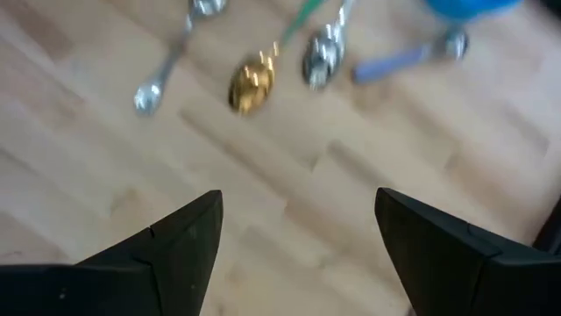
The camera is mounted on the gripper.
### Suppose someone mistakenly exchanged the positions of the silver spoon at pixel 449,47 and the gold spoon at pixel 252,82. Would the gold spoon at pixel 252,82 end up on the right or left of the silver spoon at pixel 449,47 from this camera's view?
Right

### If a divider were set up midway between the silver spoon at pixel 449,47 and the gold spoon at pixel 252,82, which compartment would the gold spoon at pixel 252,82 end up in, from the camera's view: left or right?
Left

